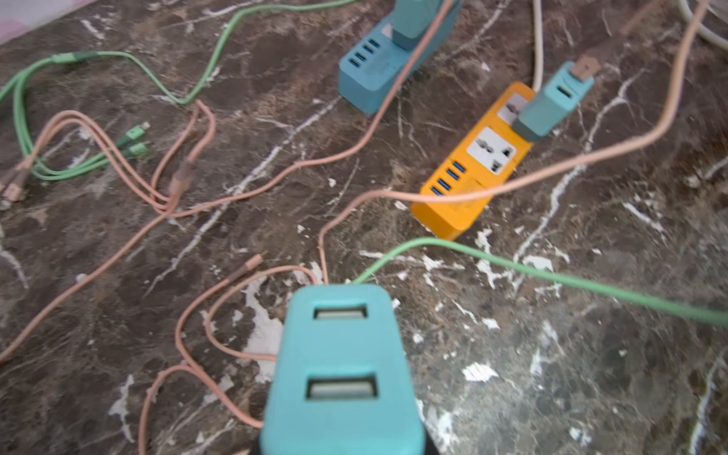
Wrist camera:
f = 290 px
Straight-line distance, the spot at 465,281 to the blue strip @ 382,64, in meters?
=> Straight line: 0.208 m.
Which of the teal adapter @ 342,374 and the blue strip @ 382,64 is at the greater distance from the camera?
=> The blue strip is farther.
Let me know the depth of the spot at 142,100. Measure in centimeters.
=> Its depth is about 28.3 cm.
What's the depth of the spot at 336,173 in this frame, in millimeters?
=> Depth: 278 mm.
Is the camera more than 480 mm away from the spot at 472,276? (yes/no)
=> No.
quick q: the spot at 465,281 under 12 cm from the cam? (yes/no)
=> No.
